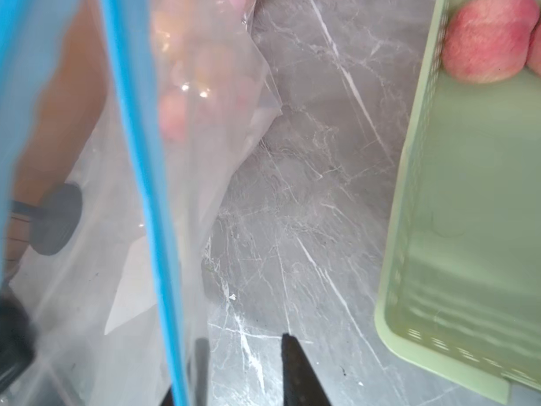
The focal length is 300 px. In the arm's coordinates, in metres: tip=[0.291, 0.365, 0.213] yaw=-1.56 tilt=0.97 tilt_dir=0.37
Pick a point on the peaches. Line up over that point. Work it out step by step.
Peaches: pixel (490, 35)
Where the gripper would land: (350, 337)
Gap right in the image ~ 0.141 m
Gap up in the image ~ 0.201 m
Image right, in the arm's axes = (cos(yaw), sin(yaw)) = (cos(-1.56), sin(-1.56)) = (0.011, -1.000)
Image up, in the arm's axes = (-sin(yaw), cos(yaw)) = (1.000, 0.011)
Move = gap right * image right + gap up * image up = 0.141 * (0.011, -1.000) + 0.201 * (1.000, 0.011) = (0.203, -0.139) m
New position = tip + move = (0.291, 0.365) + (0.203, -0.139) = (0.494, 0.226) m
Distance to move = sqrt(0.203**2 + (-0.139)**2) = 0.246 m
Lined up before moving (within 0.02 m)? 0.246 >= 0.02, so no
